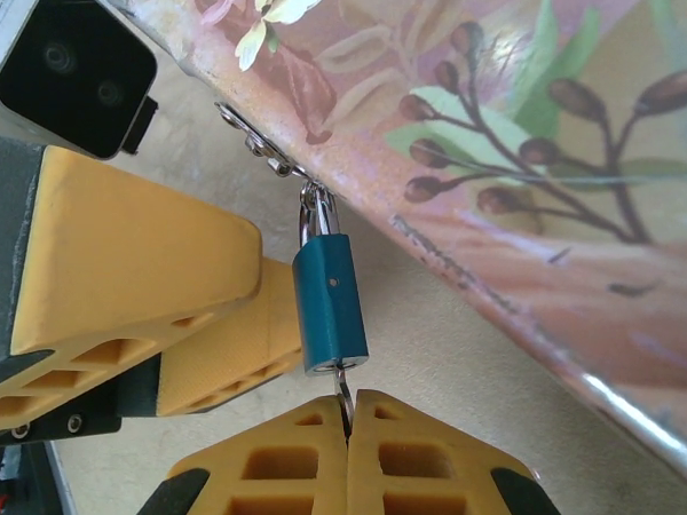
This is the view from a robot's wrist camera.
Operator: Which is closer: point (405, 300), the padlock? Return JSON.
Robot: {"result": "padlock"}
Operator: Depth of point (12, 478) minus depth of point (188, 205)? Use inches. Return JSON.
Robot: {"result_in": 9.3}
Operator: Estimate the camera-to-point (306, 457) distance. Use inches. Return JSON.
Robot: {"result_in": 2.8}
